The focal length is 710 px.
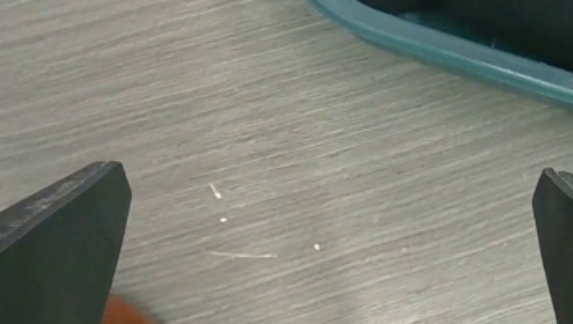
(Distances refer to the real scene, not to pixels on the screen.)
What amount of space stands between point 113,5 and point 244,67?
9.6 centimetres

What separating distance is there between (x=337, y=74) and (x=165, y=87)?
0.348 ft

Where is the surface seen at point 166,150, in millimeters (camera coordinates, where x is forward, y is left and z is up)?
(425, 70, 8)

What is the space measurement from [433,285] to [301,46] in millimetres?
164

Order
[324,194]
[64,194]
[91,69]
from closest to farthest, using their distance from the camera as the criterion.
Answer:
[64,194], [324,194], [91,69]

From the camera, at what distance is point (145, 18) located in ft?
1.467

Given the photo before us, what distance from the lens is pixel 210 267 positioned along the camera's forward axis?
0.407 metres

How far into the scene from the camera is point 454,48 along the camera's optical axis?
34.2 cm

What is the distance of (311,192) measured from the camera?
0.414 m

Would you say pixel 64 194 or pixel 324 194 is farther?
pixel 324 194

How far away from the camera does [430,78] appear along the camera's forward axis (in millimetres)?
428

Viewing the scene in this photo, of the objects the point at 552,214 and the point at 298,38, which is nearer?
the point at 552,214

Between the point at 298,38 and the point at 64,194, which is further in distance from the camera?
the point at 298,38

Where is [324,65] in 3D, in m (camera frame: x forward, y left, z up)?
(0.433, -0.024, 0.060)

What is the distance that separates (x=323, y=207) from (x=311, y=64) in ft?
0.294

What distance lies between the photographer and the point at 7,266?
0.330ft

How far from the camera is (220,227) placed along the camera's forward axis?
412 millimetres

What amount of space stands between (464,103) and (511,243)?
0.288ft

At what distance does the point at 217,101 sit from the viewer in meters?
0.431

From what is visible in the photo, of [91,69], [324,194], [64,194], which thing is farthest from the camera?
[91,69]

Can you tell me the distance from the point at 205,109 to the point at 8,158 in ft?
0.390

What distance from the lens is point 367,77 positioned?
0.430 metres

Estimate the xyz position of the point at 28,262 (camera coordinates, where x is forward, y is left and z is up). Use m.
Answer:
(0.108, 0.038, -0.015)
